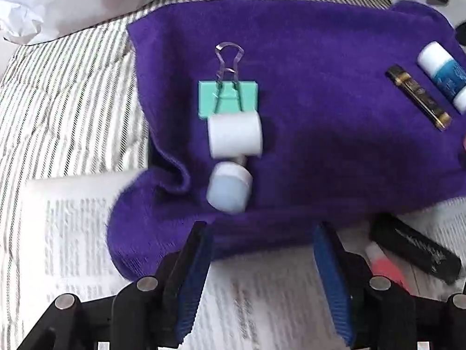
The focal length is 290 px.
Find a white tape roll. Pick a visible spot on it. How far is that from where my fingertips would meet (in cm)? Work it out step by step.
Where the fingertips would meet: at (262, 231), depth ≈ 13.1 cm
White tape roll: at (235, 134), depth ≈ 17.3 cm
Ahead = object depth - fingertip depth = 17.3 - 13.1 = 4.2 cm
Right of the fingertips ≈ -1.7 cm
Down from the fingertips ≈ -4.9 cm
Total distance = √(ahead² + right² + down²) = √(4.2² + (-1.7)² + (-4.9)²) = 6.7 cm
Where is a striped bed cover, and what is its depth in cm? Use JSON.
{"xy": [64, 111], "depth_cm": 20.2}
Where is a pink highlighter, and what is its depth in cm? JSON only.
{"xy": [382, 267], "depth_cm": 16.0}
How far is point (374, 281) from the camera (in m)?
0.076
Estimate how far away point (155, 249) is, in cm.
13.4
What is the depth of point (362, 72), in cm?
25.5
